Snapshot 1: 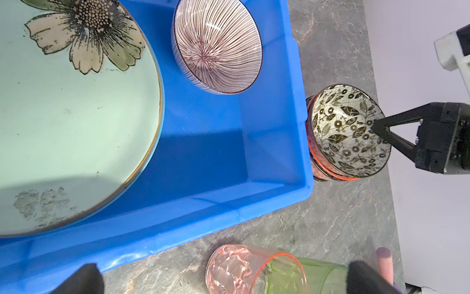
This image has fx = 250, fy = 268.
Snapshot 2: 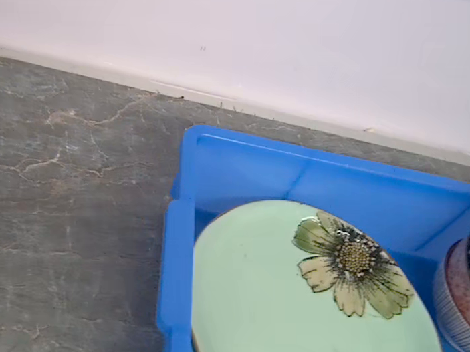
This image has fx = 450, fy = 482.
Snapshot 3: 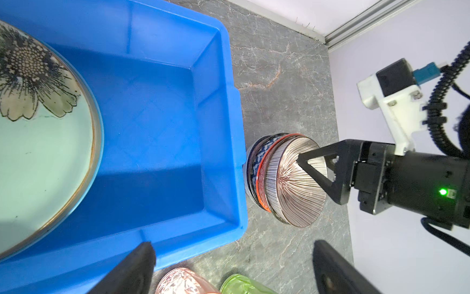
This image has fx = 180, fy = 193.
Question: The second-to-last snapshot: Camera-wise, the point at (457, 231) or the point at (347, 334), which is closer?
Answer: The point at (347, 334) is closer.

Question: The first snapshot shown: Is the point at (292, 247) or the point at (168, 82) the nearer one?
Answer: The point at (168, 82) is in front.

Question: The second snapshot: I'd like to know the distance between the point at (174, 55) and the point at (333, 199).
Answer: Just about 0.245 m.

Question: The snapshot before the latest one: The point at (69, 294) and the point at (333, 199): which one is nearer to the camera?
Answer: The point at (69, 294), it seems.

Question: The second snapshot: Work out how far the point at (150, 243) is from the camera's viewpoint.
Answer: Estimated at 0.415 m.

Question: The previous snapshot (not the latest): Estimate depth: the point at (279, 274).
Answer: 0.399 m from the camera.

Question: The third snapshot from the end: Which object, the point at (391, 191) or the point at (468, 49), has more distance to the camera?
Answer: The point at (391, 191) lies farther out.

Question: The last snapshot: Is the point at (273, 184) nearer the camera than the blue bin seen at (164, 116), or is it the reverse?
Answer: The point at (273, 184), I think.

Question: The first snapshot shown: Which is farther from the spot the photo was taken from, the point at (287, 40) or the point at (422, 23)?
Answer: My answer is the point at (422, 23).

